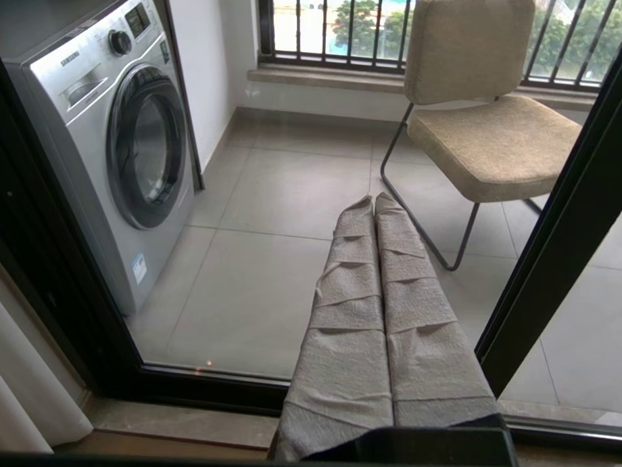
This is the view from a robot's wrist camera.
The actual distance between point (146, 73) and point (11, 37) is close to 0.35 m.
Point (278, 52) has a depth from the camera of 2.10 m.
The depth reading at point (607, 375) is 1.23 m.
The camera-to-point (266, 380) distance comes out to 1.12 m.
